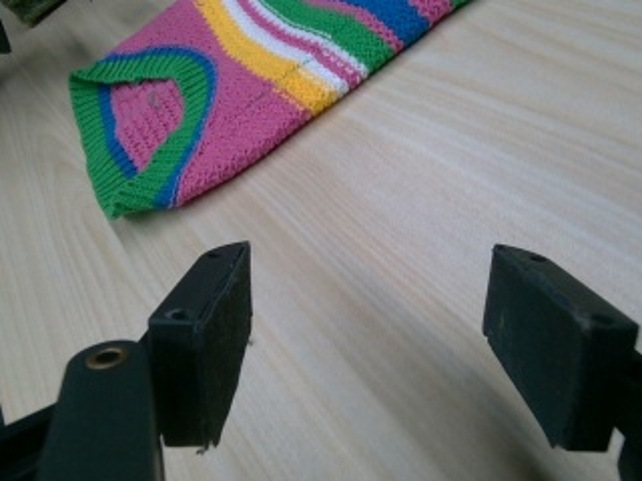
Input: How far does the camera sit from the sweater at pixel [233, 91]?
A: 0.102 metres
B: 0.208 metres
C: 0.425 metres
Output: B: 0.208 metres
Input: How far is the surface at [297, 275] from me, looking through this camera?
A: 0.157 metres
B: 0.068 metres
C: 0.103 metres
D: 0.238 metres
Output: A: 0.157 metres
Input: In terms of distance from the camera, does the surface at [59, 415] exceed the surface at [484, 449]?
A: No
B: Yes
Output: A: No
Input: Which has the larger distance to the camera, the surface at [277, 65] or the surface at [510, 369]?
A: the surface at [277, 65]
B: the surface at [510, 369]
Output: A: the surface at [277, 65]
Input: Tell me the distance from the viewpoint to the surface at [129, 103].
A: 0.113 metres
B: 0.169 metres
C: 0.253 metres
D: 0.379 metres
Output: C: 0.253 metres
Input: What is the distance between the camera and the surface at [394, 437]?
A: 0.360 metres
B: 0.120 metres
C: 0.208 metres
D: 0.069 metres
Output: B: 0.120 metres
